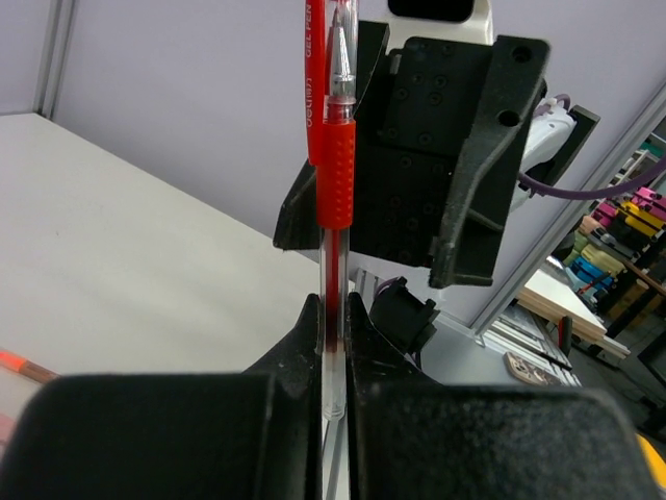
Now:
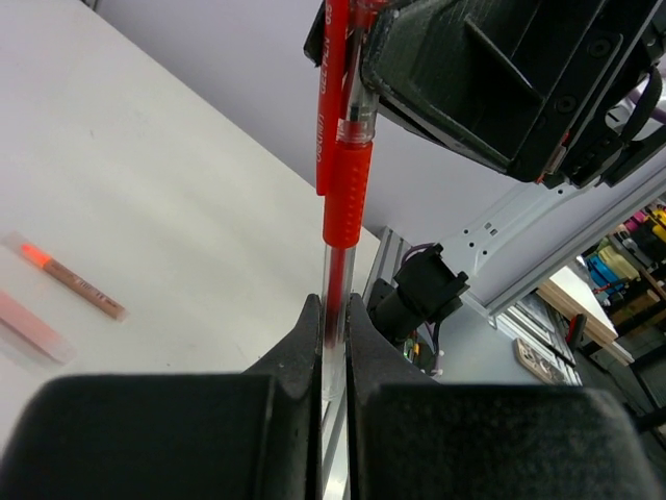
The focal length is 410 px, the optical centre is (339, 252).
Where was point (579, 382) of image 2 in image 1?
[578, 384]
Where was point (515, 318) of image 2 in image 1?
[502, 332]
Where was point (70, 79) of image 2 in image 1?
[32, 187]
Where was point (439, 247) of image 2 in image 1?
[403, 280]
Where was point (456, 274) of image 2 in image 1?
[424, 302]
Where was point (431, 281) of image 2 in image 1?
[401, 313]
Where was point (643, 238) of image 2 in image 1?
[619, 230]
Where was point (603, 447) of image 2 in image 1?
on the gripper
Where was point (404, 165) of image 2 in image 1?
hidden
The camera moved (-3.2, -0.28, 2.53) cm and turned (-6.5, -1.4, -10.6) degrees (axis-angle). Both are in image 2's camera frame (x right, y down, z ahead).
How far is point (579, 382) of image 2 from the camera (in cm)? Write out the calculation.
In image 1: (578, 384)
Lens distortion: small
Corrected for the turn = (578, 384) rotated by (6.5, 1.4, 10.6) degrees = (559, 377)
Shift in x = 559 - 579 = -20 px
Pixels from centre = 559 - 339 = 220 px
Depth = (focal length * move right - pixels from centre * move ahead) / shift = (410 * (-3.2) - 220 * 2.53) / (-20) = (-1312 - 556.6) / (-20) = -1868.6 / (-20) = 93.4 cm
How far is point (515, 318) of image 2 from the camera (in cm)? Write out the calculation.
In image 1: (502, 332)
Lens distortion: small
Corrected for the turn = (502, 332) rotated by (6.5, 1.4, 10.6) degrees = (497, 314)
Shift in x = 497 - 515 = -18 px
Pixels from centre = 497 - 339 = 158 px
Depth = (focal length * move right - pixels from centre * move ahead) / shift = (410 * (-3.2) - 158 * 2.53) / (-18) = (-1312 - 399.74) / (-18) = -1711.74 / (-18) = 95.1 cm
